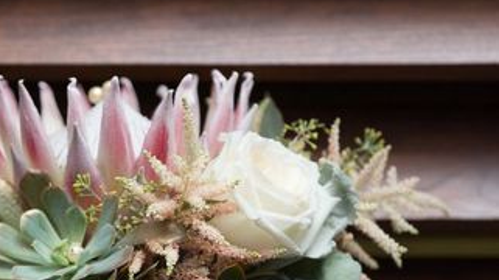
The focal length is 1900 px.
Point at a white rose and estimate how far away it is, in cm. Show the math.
Pixel: (274, 198)
Edge pixels: (223, 145), (327, 252)
Apparent span = √((327 - 223)² + (252 - 145)²) = 149 px
Real span ≈ 7.3 cm
Distance = focal length × real span / apparent span = 1900 × 7.3 / 149 = 93.1 cm
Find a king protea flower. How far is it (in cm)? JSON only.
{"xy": [95, 128], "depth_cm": 95.1}
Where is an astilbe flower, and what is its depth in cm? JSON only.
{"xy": [177, 226], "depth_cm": 91.6}
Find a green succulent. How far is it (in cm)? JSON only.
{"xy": [20, 254], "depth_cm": 92.1}
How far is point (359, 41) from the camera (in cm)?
108.6
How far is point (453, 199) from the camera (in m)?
1.099
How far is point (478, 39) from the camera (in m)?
1.086
